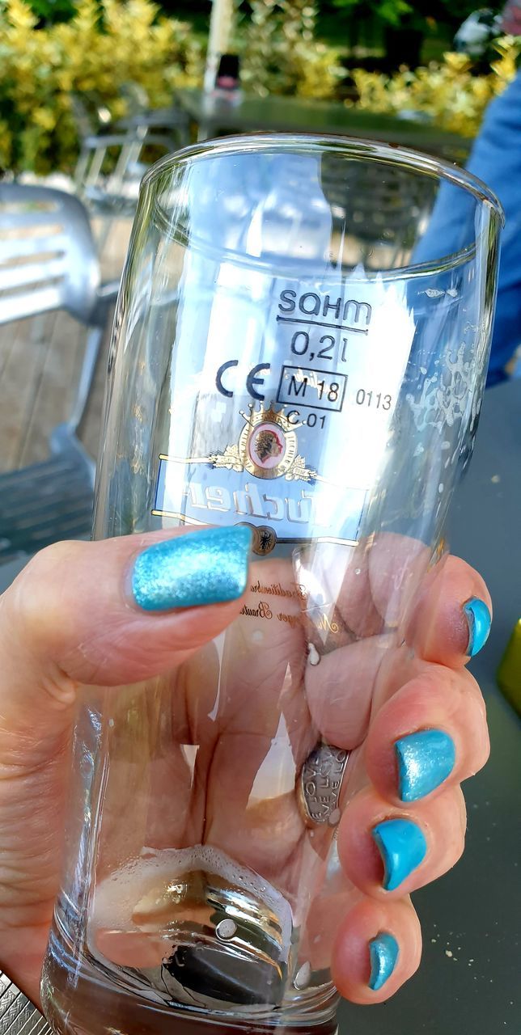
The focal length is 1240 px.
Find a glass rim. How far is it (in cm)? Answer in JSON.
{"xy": [336, 145], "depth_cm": 22.1}
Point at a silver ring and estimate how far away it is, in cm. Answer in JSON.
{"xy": [321, 784], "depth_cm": 23.2}
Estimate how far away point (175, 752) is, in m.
0.225
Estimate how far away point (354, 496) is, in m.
0.218
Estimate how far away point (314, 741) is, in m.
0.226
